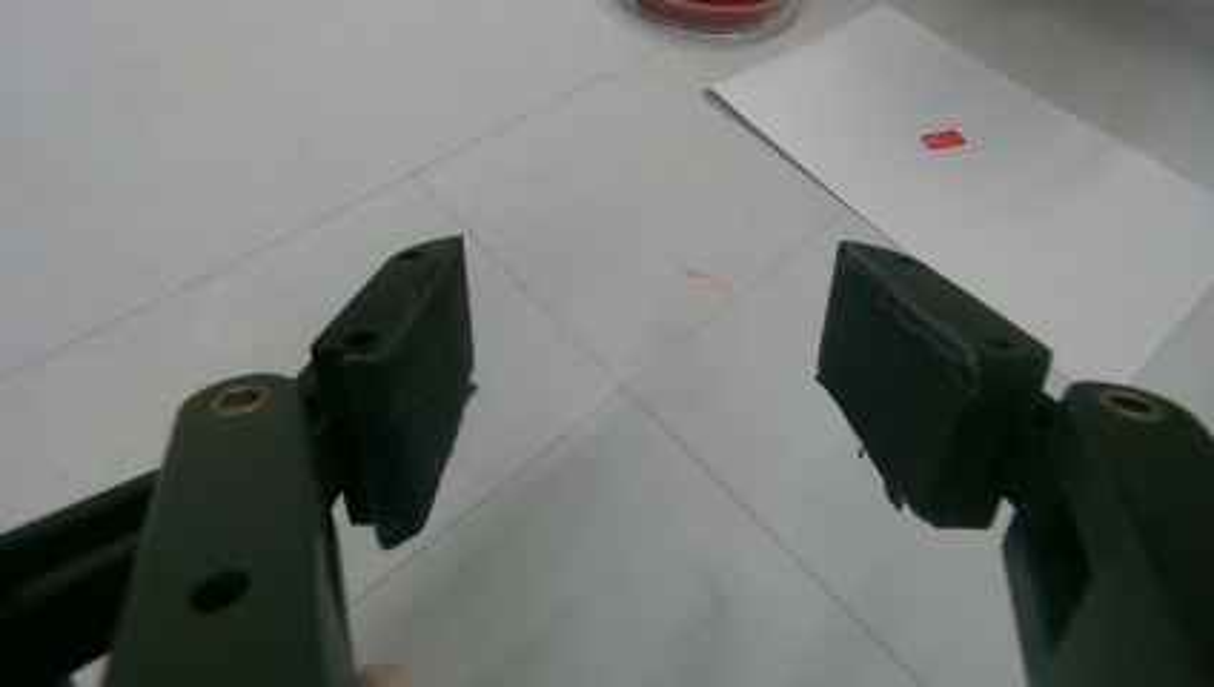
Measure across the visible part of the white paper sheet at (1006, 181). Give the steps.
Physical size ~ 14.9 cm
Edges: (823, 39), (1182, 318)
Size in the image = sqrt((1182 - 823)**2 + (318 - 39)**2) = 455 px
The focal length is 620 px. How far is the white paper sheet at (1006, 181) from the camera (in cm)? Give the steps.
Distance = focal length * physical size / size in the image = 620 * 14.9 / 455 = 20.3 cm
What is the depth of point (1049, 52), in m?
0.246
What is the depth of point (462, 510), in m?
0.134
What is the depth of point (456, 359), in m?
0.101
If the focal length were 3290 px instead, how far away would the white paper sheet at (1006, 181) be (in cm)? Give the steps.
Distance = focal length * physical size / size in the image = 3290 * 14.9 / 455 = 107.7 cm
